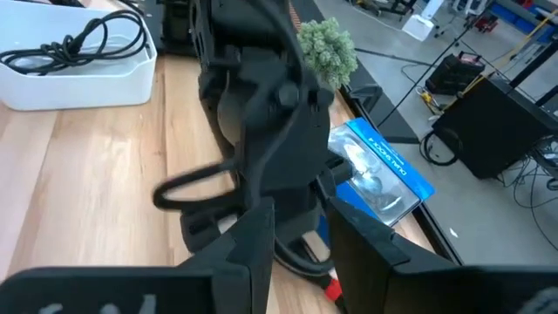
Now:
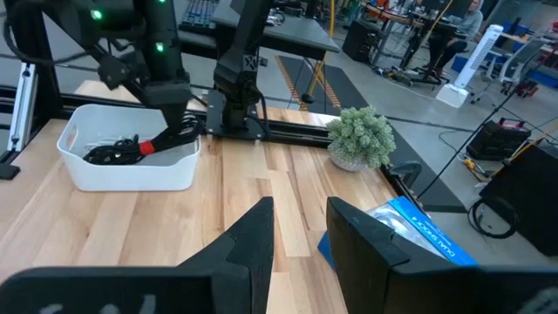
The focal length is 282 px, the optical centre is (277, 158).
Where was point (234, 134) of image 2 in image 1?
[178, 49]
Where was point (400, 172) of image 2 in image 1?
[360, 95]
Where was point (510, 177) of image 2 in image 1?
[461, 109]
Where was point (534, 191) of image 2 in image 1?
[478, 122]
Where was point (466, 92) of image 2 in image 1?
[431, 25]
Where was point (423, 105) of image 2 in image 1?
[389, 36]
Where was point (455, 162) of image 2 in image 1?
[413, 95]
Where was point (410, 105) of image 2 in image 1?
[376, 37]
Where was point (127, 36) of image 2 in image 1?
moved
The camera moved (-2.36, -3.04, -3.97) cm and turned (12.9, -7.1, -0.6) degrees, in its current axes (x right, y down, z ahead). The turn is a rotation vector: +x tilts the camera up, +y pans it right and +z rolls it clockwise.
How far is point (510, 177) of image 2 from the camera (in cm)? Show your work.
In image 1: (461, 109)
Lens distortion: small
With the camera's turn undone = (461, 109) rotated by (-12.9, 7.1, 0.6) degrees = (513, 174)
Parallax in x = 513 − 510 = 3 px, too small to triangulate
Depth by eye ≈ 206.4 cm
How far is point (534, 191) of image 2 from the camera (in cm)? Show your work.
In image 1: (478, 122)
Lens distortion: small
With the camera's turn undone = (478, 122) rotated by (-12.9, 7.1, 0.6) degrees = (536, 188)
Parallax in y = 188 − 191 = -3 px, too small to triangulate
Depth by eye ≈ 194.0 cm
